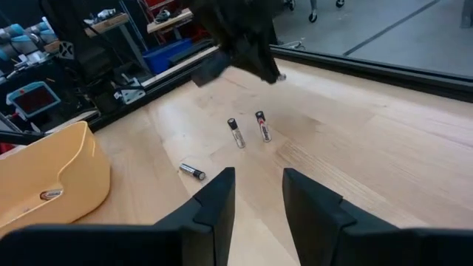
How far is the lone battery from the end of the gripper fingers?
(A) 0.206 meters
(B) 0.131 meters
A
